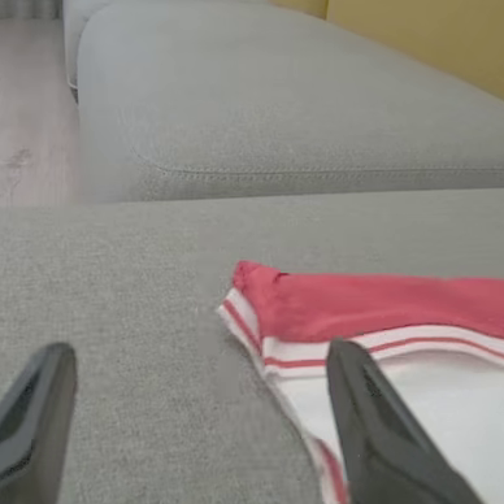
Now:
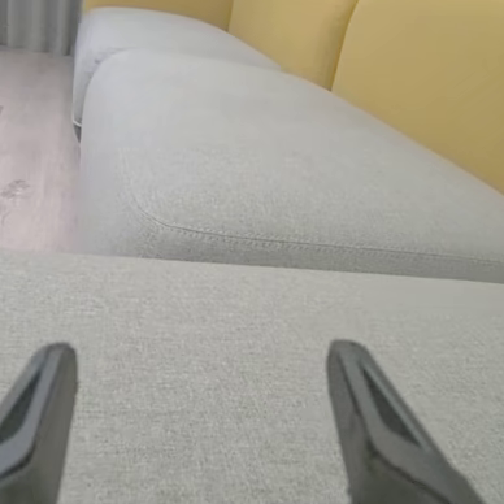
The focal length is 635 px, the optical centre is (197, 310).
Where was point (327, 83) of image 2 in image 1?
[321, 12]
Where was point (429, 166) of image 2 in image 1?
[428, 83]
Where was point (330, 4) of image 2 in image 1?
out of view
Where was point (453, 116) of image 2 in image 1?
[451, 29]
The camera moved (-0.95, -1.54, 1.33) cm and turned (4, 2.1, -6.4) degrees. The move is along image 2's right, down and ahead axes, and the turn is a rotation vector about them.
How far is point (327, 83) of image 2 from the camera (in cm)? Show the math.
Match in image 1: (321, 12)
Lens distortion: small
With the camera's turn undone = (321, 12) rotated by (-4, -2.1, 6.4) degrees = (323, 80)
Disparity in x = 323 − 327 = -4 px, too small to triangulate
Depth ≈ 165.7 cm
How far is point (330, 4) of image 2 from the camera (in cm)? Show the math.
Match in image 1: out of view, so can't triangulate
Depth ≈ 163.6 cm
